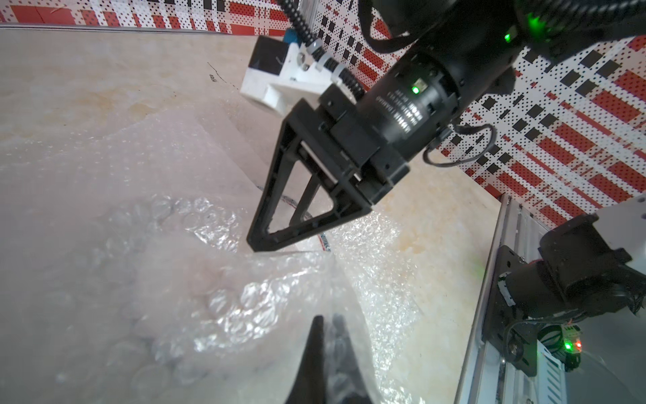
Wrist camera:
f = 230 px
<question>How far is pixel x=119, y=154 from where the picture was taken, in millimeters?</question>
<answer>Its depth is about 264 mm.</answer>
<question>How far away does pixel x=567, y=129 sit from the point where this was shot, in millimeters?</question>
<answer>Close to 462 mm.</answer>
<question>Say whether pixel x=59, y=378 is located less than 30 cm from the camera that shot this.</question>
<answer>yes</answer>
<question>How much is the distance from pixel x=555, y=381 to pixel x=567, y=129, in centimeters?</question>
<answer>~44.1 cm</answer>
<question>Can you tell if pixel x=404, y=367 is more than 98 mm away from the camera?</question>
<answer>yes</answer>
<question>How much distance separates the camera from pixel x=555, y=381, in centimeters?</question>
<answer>Estimated at 29.1 cm.</answer>
